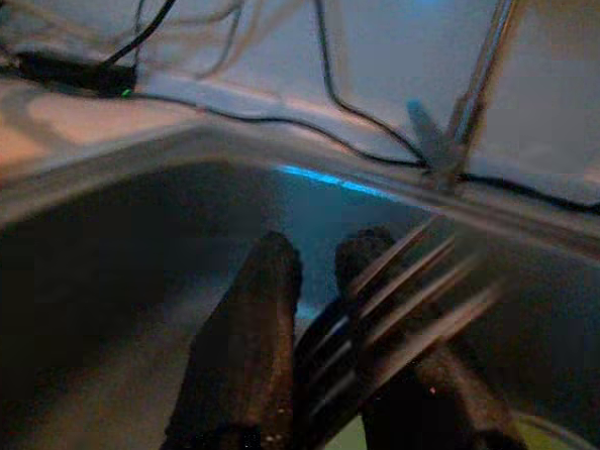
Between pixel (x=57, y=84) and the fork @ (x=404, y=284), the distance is 0.549 m.
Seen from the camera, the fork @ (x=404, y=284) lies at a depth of 0.070 m.
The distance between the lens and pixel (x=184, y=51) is 0.488 m.
